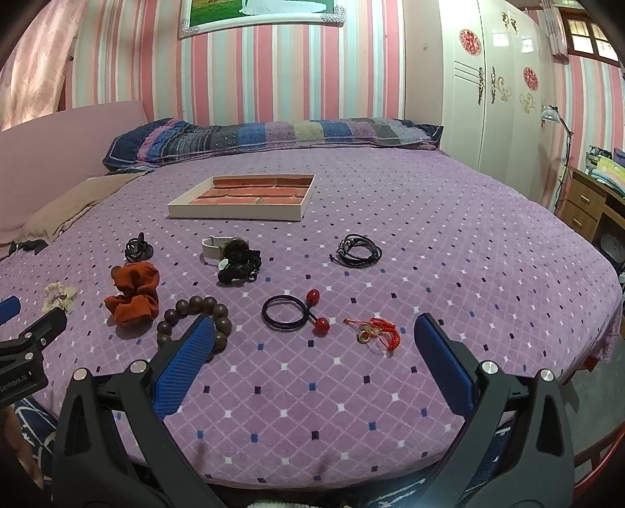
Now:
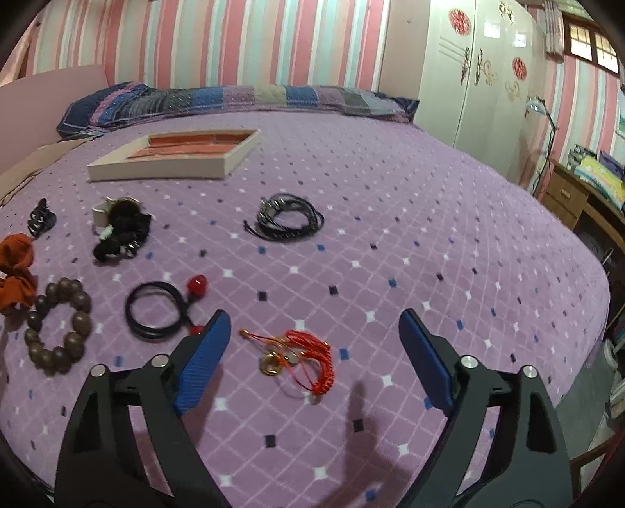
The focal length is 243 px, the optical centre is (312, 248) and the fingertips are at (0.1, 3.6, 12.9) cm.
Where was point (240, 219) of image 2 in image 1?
[325, 253]
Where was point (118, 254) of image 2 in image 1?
[243, 279]
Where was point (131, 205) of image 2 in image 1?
[243, 243]
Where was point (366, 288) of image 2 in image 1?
[412, 293]
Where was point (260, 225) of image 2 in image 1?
[341, 257]
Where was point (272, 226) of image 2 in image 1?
[349, 257]
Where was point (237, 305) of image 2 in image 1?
[339, 306]
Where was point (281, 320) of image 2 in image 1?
[365, 313]
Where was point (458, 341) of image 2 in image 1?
[469, 326]
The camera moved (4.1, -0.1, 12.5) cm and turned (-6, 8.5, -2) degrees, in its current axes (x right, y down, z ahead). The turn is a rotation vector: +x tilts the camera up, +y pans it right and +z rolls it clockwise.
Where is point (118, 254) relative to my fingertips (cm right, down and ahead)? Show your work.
In image 1: (243, 279)
Lens distortion: too large to triangulate
Estimated depth ≈ 16.9 cm
Right of the camera ≈ -17.8 cm
Down from the camera ≈ 0.5 cm
Offset = (right, down, depth) − fingertips = (-17.8, 0.5, 16.9) − (0.1, 3.6, 12.9) = (-17.9, -3.1, 4.0) cm
Is that point where the fingertips would close? no
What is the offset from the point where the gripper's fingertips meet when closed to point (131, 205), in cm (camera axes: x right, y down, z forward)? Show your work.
In image 1: (243, 243)
Lens distortion: too large to triangulate
Estimated depth ≈ 20.5 cm
Right of the camera ≈ -19.5 cm
Down from the camera ≈ -4.7 cm
Offset = (right, down, depth) − fingertips = (-19.5, -4.7, 20.5) − (0.1, 3.6, 12.9) = (-19.6, -8.3, 7.6) cm
Is that point where the fingertips would close? no
